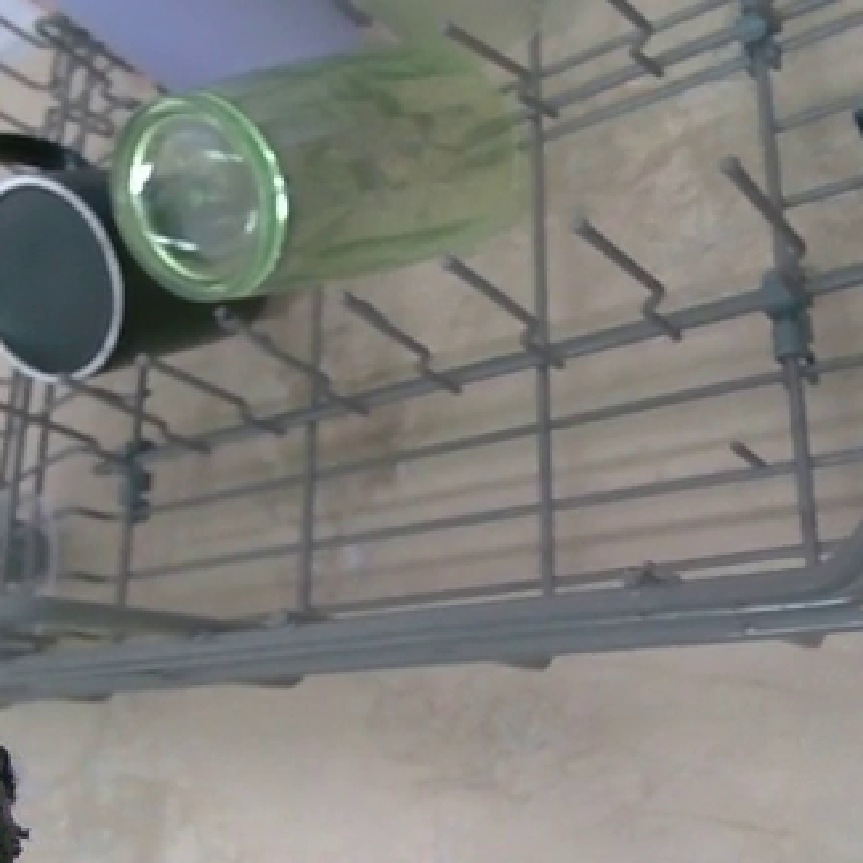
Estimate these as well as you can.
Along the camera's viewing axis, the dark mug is forty centimetres out.
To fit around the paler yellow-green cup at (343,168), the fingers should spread seven centimetres.
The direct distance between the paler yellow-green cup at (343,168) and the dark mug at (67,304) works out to fifteen centimetres.
